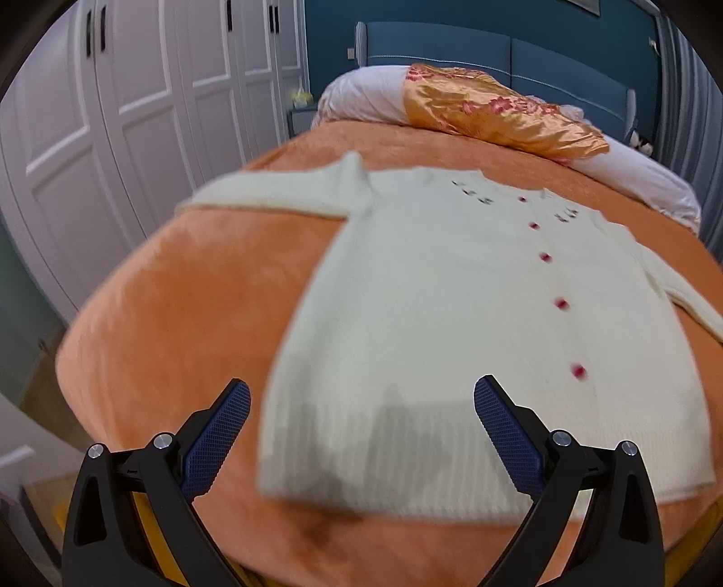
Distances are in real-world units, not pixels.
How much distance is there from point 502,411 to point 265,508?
0.16m

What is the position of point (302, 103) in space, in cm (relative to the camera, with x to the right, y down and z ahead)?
(-40.6, -132.4, 148.9)

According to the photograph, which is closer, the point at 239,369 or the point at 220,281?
the point at 239,369

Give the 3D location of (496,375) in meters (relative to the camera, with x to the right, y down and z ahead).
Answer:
(0.107, 0.059, 0.204)

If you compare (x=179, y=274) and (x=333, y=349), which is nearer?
(x=333, y=349)

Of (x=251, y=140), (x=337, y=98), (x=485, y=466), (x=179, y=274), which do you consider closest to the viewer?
(x=485, y=466)

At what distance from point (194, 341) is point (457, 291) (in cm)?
26.6

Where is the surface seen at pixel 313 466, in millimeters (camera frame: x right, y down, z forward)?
(-32, 105, 156)

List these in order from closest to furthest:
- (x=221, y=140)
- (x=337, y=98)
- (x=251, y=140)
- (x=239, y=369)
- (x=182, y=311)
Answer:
(x=239, y=369) < (x=182, y=311) < (x=337, y=98) < (x=221, y=140) < (x=251, y=140)

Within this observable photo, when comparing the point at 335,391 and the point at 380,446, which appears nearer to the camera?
the point at 380,446

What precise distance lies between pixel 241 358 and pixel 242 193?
0.33 m

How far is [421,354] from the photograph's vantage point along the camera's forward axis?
0.22 m

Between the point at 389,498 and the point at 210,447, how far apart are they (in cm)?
12.5

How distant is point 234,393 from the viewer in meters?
0.09

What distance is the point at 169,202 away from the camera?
0.90 m

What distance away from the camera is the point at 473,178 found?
472 mm

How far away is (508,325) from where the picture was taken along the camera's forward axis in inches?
9.38

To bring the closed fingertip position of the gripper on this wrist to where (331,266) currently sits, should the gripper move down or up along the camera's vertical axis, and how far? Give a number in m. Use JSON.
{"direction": "up", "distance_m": 0.072}

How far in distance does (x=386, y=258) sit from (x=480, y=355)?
145mm

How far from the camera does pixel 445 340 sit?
229 millimetres

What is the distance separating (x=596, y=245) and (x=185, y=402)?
58.2 centimetres

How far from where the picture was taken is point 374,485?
0.494 ft

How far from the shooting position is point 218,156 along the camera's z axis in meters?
1.09

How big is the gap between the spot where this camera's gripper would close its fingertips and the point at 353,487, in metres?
0.09

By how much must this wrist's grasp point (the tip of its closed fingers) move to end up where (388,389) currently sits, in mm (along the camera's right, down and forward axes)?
(18, 29, 67)

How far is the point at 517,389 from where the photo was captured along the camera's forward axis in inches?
7.58

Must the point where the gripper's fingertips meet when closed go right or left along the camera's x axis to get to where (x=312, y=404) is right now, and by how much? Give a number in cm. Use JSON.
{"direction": "left", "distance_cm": 3.6}
